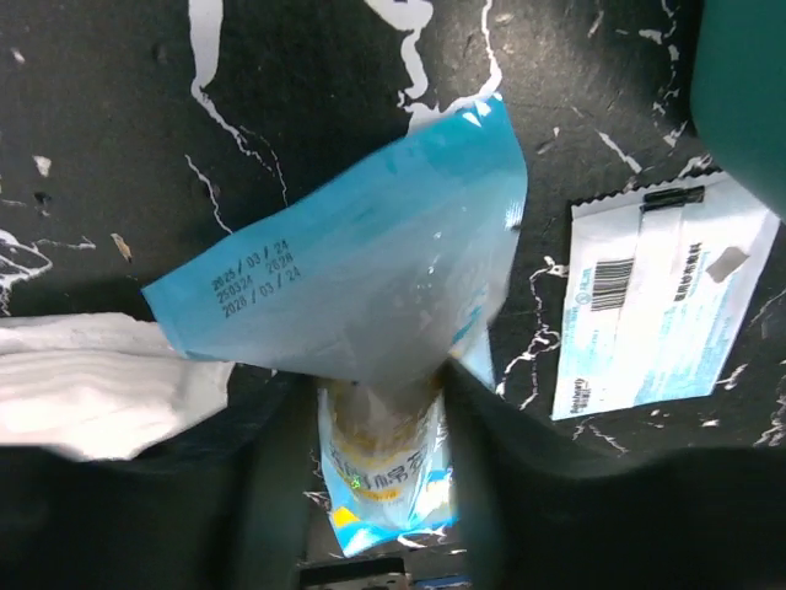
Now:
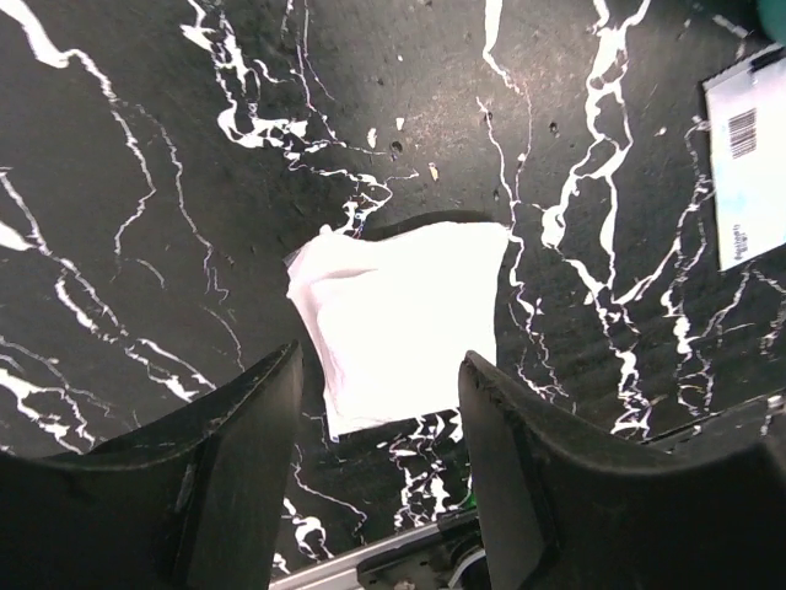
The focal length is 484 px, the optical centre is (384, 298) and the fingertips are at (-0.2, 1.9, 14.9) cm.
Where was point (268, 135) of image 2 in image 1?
out of view
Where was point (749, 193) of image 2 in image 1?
[604, 352]
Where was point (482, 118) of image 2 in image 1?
[200, 190]
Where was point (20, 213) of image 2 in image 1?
out of view
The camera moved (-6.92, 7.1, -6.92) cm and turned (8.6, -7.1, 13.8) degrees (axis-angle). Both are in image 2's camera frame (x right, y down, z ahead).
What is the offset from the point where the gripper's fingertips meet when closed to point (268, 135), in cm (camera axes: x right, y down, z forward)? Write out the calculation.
Same point in image 1: out of view, so can't triangulate
Depth ≈ 17.8 cm
Right of the camera = (x - centre x) · depth / focal length = (268 - 384) · 17.8 / 484 = -4.3 cm
Down from the camera = (y - centre y) · depth / focal length = (135 - 298) · 17.8 / 484 = -6.0 cm
Offset = (right, down, depth) - fingertips = (-4.3, -6.0, 17.8) - (-0.2, 1.9, 14.9) = (-4.1, -7.9, 2.9) cm
If I closed now, would that point be between the fingertips? no
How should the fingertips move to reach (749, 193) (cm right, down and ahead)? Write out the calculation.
Same point in image 1: (604, 352)
Lens distortion: small
With the camera's turn undone = (604, 352) rotated by (-8.6, 7.1, -13.8) degrees = (703, 366)
Parallax in y = 366 - 193 = 173 px
Pixels from centre = 366 - 298 = 68 px
Depth = (focal length · move down - pixels from centre · move ahead) / parallax = (484 · 7.1 - 68 · (-6.92)) / 173 = (3436.4 - (-470.56)) / 173 = 3906.96 / 173 = 22.6 cm
Right of the camera ≈ 17.4 cm
Down from the camera ≈ -5.0 cm
Offset = (right, down, depth) - fingertips = (17.4, -5.0, 22.6) - (-0.2, 1.9, 14.9) = (17.6, -6.9, 7.7) cm
If I closed now, would that point be between the fingertips? no
